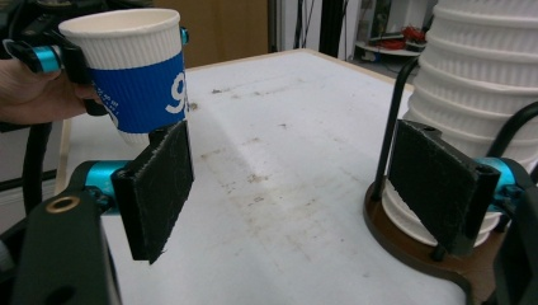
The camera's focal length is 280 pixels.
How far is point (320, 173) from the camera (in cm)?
28.8
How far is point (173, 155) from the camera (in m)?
0.092
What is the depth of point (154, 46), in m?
0.174
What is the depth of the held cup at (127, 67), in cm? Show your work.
Real size ≈ 6.7 cm
Edge pixels: (95, 86), (181, 36)
Apparent size = sqrt((181 - 95)^2 + (86 - 36)^2) = 99 px
Distance = focal length * real size / apparent size = 280 * 6.7 / 99 = 18.9 cm
